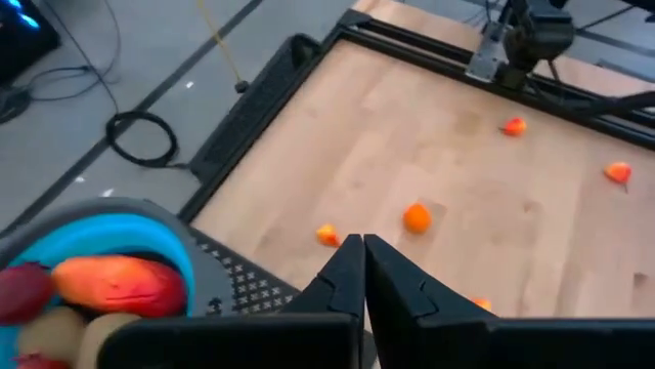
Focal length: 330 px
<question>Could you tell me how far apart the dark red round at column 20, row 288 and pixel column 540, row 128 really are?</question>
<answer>Roughly 764 millimetres.</answer>
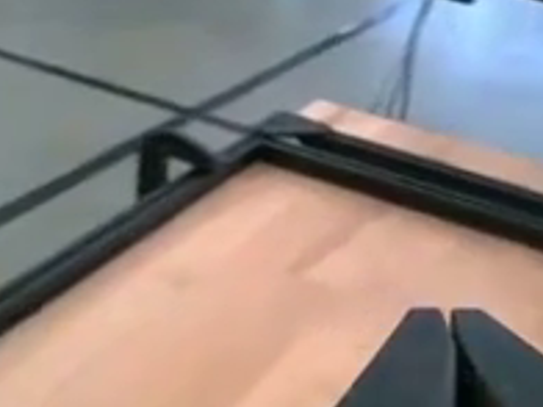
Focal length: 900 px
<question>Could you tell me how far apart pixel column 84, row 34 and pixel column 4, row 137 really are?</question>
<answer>Roughly 1016 millimetres.</answer>
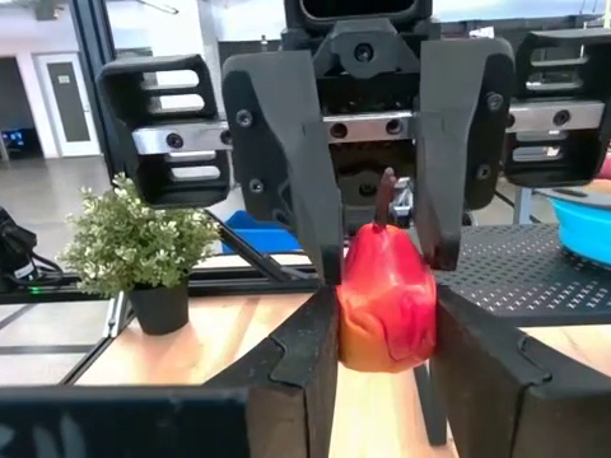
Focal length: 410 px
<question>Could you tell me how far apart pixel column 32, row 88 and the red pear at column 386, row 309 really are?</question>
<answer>Roughly 5815 millimetres.</answer>
